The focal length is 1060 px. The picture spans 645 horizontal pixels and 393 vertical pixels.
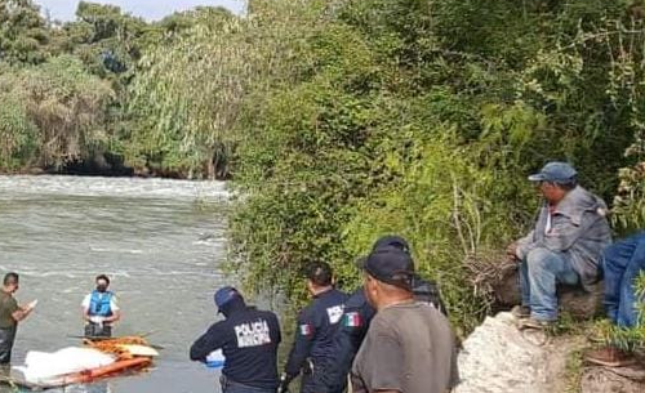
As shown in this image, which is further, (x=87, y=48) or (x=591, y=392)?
(x=87, y=48)

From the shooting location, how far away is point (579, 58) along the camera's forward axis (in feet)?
28.0

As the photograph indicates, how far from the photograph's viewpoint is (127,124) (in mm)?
70402

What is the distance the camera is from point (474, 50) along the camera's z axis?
36.6ft

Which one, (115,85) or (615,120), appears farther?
(115,85)

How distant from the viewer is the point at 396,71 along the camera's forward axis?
11507 mm

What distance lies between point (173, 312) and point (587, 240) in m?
14.1

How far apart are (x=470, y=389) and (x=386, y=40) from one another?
216 inches

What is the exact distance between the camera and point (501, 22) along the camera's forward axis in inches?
424

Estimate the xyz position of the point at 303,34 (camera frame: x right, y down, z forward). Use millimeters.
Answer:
(-229, -1991, 12921)

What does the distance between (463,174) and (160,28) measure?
6586 cm

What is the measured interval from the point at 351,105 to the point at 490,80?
189cm

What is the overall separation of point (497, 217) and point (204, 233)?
25.9 metres

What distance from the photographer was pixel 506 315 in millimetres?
7470

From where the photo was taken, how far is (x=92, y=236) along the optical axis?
3267cm

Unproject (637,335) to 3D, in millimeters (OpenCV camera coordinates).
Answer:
(1851, 818, 6313)

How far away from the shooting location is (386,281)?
4656 mm

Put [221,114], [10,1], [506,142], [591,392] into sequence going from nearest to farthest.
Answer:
[591,392] < [506,142] < [221,114] < [10,1]

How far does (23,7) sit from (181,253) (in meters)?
49.1

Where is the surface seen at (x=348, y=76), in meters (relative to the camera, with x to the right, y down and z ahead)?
(0.29, -1.32, 11.66)

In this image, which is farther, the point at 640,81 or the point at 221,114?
the point at 221,114

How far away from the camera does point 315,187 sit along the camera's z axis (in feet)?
39.1

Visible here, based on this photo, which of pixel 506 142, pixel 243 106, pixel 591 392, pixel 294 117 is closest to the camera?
pixel 591 392
